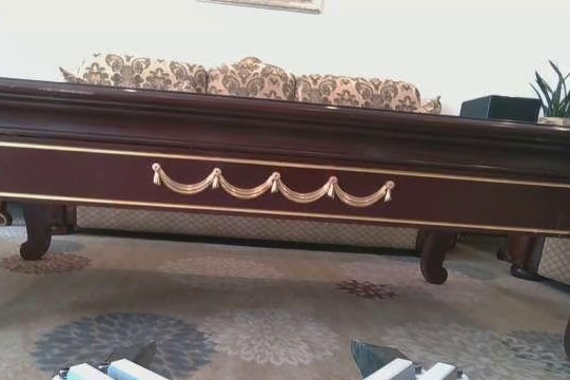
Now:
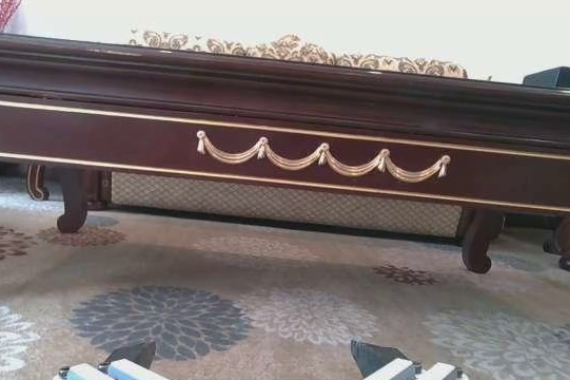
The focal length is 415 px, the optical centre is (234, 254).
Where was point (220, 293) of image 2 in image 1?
[185, 318]
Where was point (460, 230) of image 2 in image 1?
[419, 242]
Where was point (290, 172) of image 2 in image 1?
[244, 201]
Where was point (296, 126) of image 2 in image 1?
[248, 157]
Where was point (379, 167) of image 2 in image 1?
[329, 193]
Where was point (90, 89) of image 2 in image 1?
[44, 125]
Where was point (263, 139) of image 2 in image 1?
[217, 170]
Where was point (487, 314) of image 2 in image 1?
[442, 325]
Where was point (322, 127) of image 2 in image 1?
[273, 157]
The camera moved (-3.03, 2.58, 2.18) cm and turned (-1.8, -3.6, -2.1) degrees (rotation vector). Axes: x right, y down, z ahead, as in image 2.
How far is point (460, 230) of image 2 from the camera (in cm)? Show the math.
Match in image 1: (419, 242)
Lens distortion: small
Corrected for the turn = (419, 242) rotated by (1.8, 3.6, 2.1) degrees = (452, 236)
Parallax in x = 452 - 460 = -8 px, too small to triangulate
Estimated depth ≈ 193.9 cm
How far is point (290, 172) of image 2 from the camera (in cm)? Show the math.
Match in image 1: (244, 201)
Lens distortion: small
Corrected for the turn = (244, 201) rotated by (1.8, 3.6, 2.1) degrees = (272, 188)
Parallax in x = 272 - 290 = -18 px
Pixels from centre = 272 - 234 = 38 px
Depth = (focal length × move right - pixels from centre × move ahead) / parallax = (415 × (-3.03) - 38 × 2.18) / (-18) = (-1257.45 - 82.84) / (-18) = -1340.29 / (-18) = 74.5 cm
